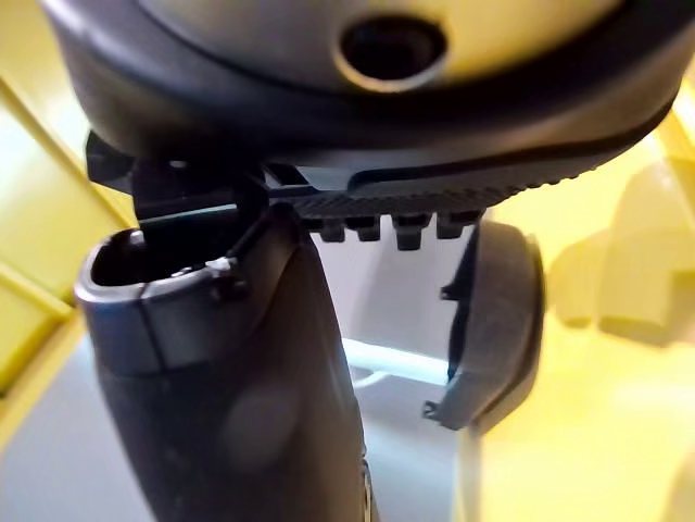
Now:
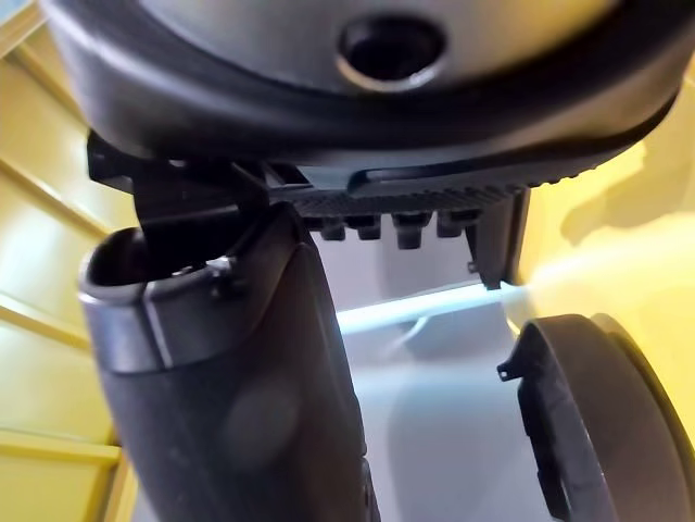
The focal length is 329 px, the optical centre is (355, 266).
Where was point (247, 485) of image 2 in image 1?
on the gripper
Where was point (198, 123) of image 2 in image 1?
on the gripper
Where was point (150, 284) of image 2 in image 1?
on the gripper
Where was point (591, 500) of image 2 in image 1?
out of view
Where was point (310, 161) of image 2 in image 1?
on the gripper
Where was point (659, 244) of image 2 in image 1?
out of view
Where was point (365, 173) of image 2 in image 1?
on the gripper
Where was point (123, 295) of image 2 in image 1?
on the gripper
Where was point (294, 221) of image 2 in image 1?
on the gripper
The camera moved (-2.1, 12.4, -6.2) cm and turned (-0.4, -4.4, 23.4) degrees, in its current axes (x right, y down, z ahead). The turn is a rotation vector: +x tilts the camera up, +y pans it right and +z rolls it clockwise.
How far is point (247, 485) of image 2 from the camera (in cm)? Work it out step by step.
Match in image 1: it moves with the camera, so can't triangulate
Depth: about 5.9 cm
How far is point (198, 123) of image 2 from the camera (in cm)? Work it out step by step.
Match in image 1: it moves with the camera, so can't triangulate
Depth: about 5.6 cm
